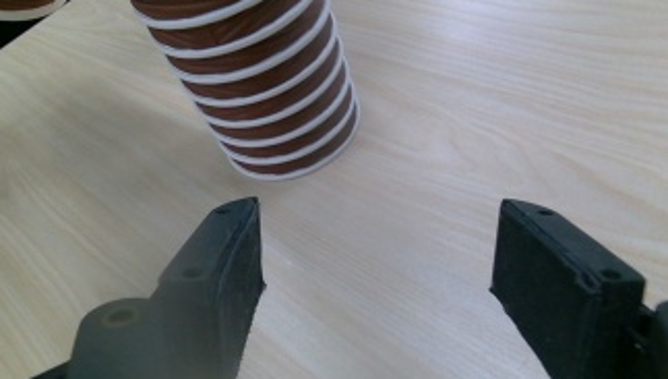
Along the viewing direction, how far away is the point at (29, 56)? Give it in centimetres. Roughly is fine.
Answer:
That's 45 centimetres.
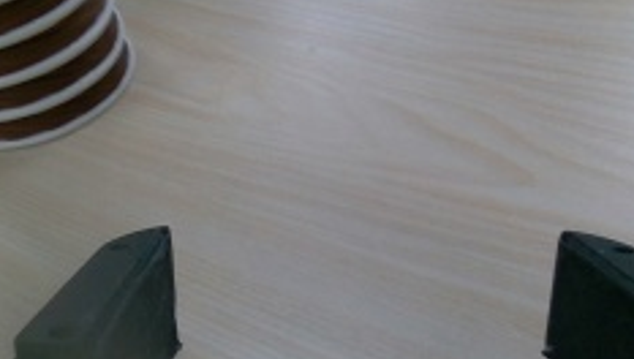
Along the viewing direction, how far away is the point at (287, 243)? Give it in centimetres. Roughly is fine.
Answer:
That's 19 centimetres.
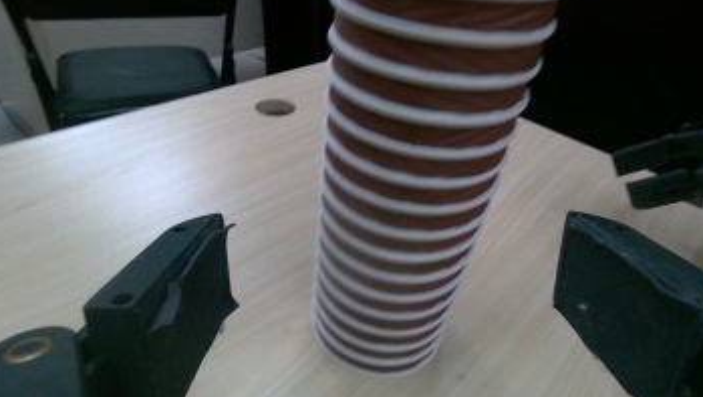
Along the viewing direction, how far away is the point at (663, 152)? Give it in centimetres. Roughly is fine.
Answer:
That's 37 centimetres.
